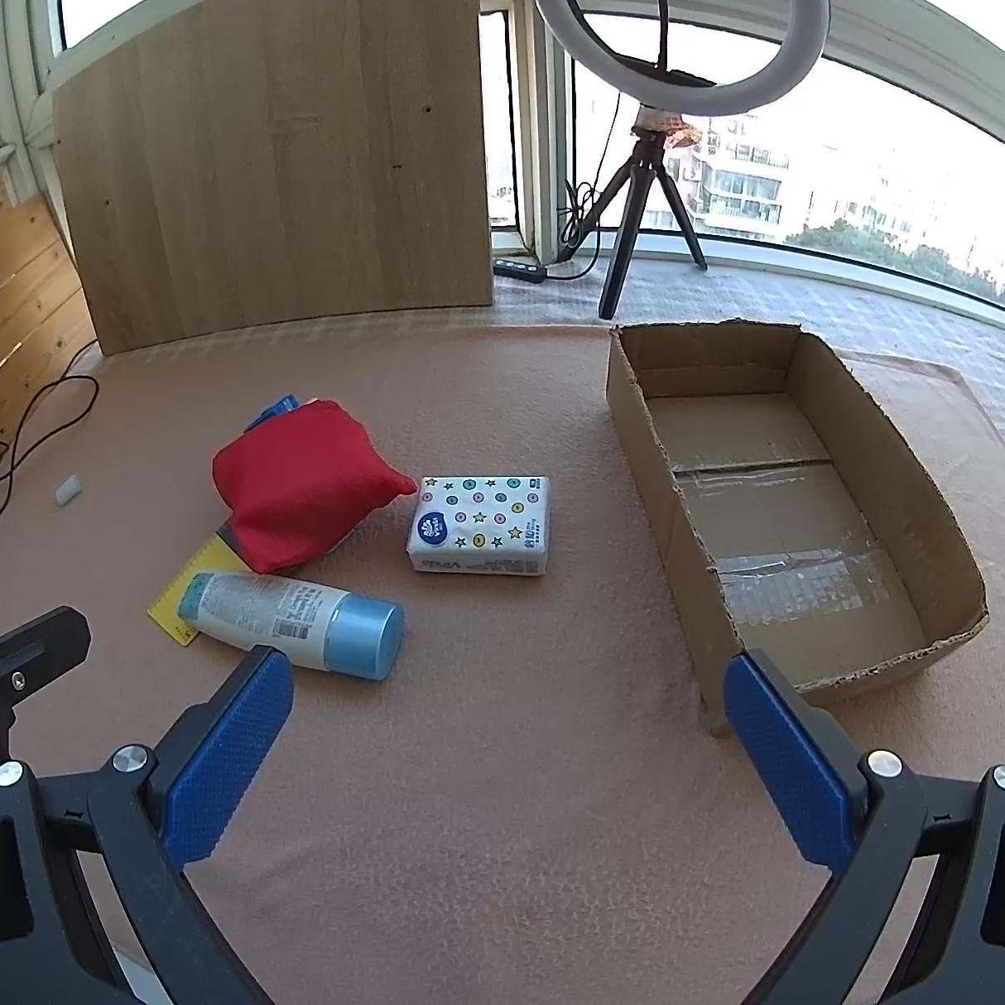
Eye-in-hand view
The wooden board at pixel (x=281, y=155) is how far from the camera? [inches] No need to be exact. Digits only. 15
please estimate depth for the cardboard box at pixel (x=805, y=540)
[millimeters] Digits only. 283
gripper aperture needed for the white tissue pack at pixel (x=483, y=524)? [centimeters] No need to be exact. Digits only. 7
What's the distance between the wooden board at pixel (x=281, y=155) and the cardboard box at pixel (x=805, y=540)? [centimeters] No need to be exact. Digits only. 57
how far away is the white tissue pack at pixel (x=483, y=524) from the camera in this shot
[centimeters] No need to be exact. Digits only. 28
